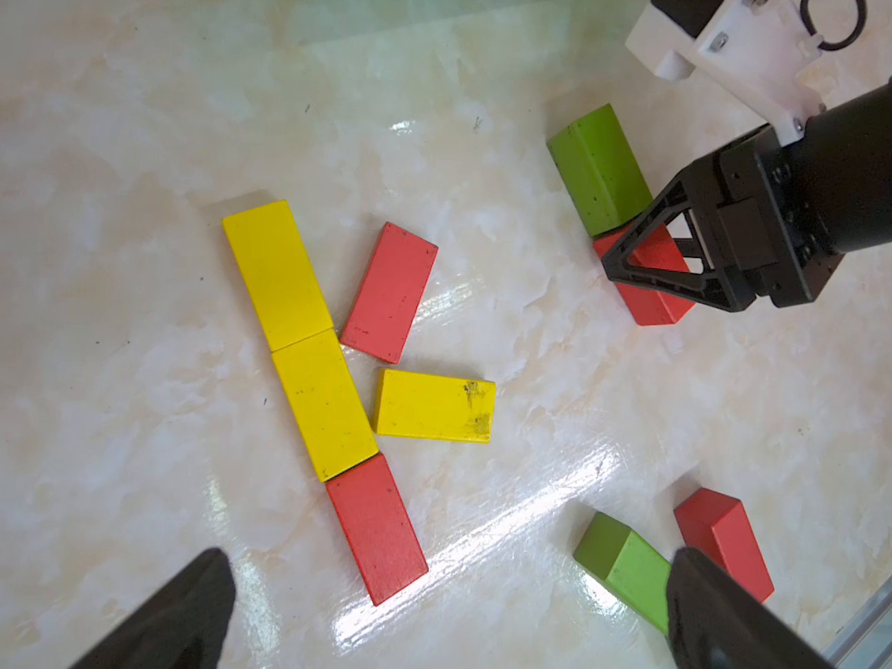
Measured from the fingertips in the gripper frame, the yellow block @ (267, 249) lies 0.084 m to the left, 0.016 m up and 0.136 m forward.
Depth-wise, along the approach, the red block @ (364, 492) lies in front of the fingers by 0.093 m.
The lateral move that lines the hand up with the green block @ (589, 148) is 0.075 m to the right.
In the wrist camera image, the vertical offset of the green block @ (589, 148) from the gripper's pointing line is 0.046 m up.
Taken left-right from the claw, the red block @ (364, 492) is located 0.042 m to the left.
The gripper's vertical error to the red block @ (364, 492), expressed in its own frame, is 0.081 m down.
